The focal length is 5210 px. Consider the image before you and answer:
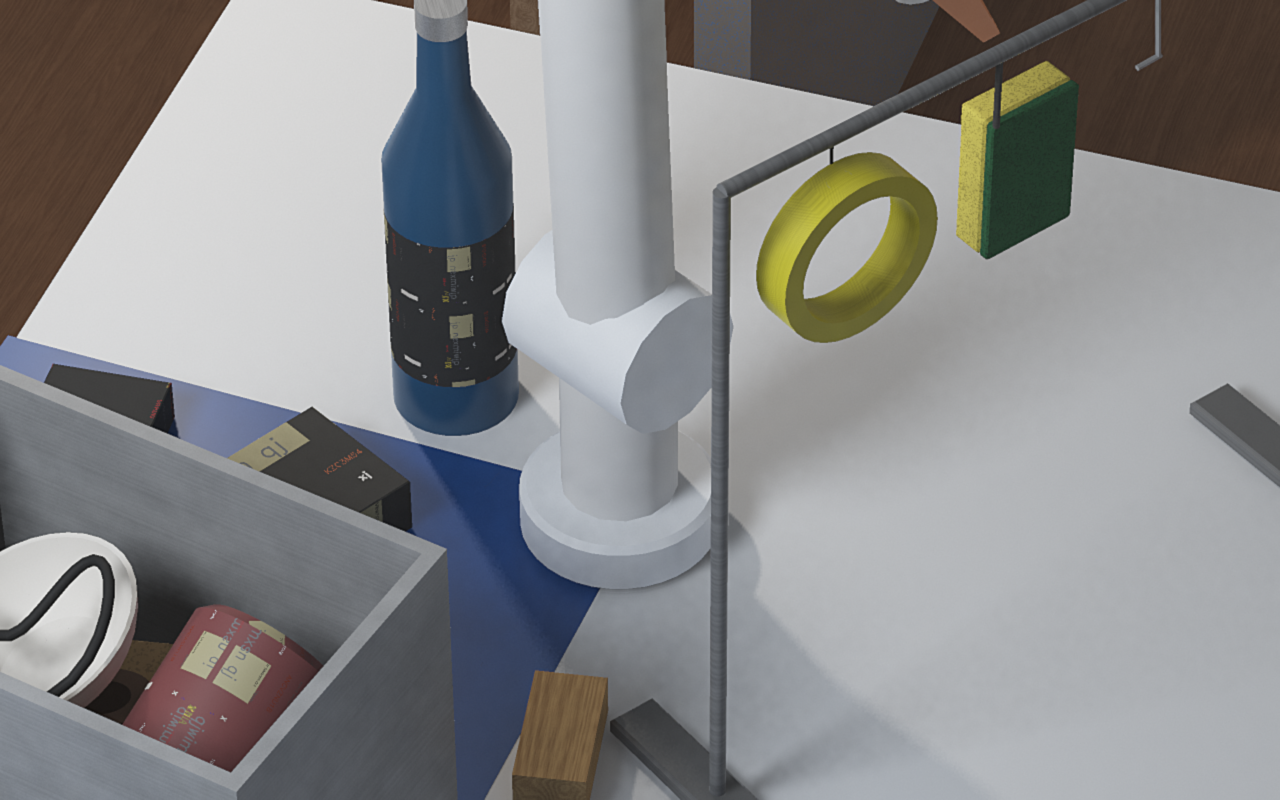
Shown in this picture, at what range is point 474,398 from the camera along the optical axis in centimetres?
310.2

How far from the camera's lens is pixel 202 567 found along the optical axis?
2841 mm

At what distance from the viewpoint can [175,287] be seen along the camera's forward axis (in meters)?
3.219

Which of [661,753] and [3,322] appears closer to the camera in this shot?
[661,753]

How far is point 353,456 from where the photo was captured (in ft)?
10.007

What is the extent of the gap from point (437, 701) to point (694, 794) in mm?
177

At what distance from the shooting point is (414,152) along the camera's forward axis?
2.989m

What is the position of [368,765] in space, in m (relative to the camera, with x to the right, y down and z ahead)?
(-0.143, 0.192, 2.743)

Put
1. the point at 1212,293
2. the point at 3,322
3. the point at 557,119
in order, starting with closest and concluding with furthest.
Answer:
the point at 557,119
the point at 1212,293
the point at 3,322

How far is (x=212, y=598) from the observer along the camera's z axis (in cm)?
285.4

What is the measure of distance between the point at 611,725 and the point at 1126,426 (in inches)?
15.67

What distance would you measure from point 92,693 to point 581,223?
1.241 ft

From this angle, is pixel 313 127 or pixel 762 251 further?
pixel 313 127

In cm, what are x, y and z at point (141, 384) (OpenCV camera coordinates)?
(-29.7, -0.9, 311.0)

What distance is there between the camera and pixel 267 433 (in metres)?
3.065

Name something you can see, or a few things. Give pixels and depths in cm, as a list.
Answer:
- bottle (449, 240): 301.4 cm

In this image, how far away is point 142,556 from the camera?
9.397 ft

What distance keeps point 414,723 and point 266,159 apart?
0.633 m
